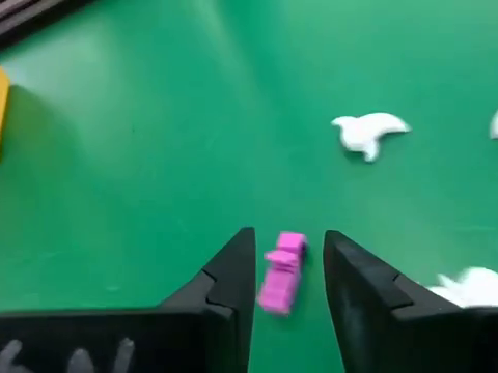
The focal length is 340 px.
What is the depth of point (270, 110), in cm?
20.7
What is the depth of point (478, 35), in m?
0.19
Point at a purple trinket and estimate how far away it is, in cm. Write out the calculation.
Location: (282, 271)
Opposite edges: (276, 313), (288, 232)
Size in pixels = sqrt((288 - 276)^2 + (313 - 232)^2) = 82 px
Real size: about 3.4 cm
Depth = focal length * real size / size in pixels = 340 * 3.4 / 82 = 14.1 cm
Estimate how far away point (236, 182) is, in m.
0.18
